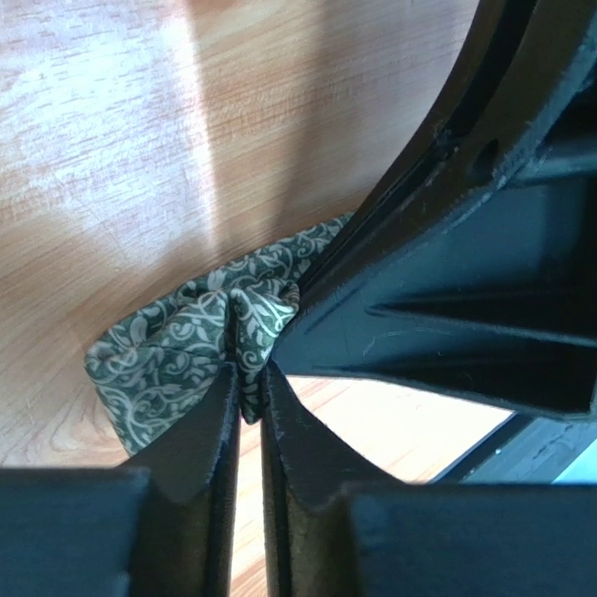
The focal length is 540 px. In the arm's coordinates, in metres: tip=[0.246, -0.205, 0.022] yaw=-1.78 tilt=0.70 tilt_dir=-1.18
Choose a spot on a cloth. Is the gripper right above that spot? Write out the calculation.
Cloth: at (152, 361)
Where the gripper would land: (218, 343)
Error right in the image ≈ -0.026 m
Error up in the image ≈ 0.011 m (measured parallel to the ground, though from here the point appears below the landing spot)
Image right, in the arm's axes = (cos(yaw), sin(yaw)) = (cos(-1.78), sin(-1.78)) = (-0.208, -0.978)
Image up, in the arm's axes = (-sin(yaw), cos(yaw)) = (0.978, -0.208)
Move = error right · image right + error up · image up = -0.026 · (-0.208, -0.978) + 0.011 · (0.978, -0.208) = (0.016, 0.023) m
New position = tip + move = (0.246, -0.205) + (0.016, 0.023) = (0.262, -0.182) m
Length of the move = √(0.016² + 0.023²) = 0.028 m
Lined up (within 0.02 m)? 0.028 ≥ 0.02, so no
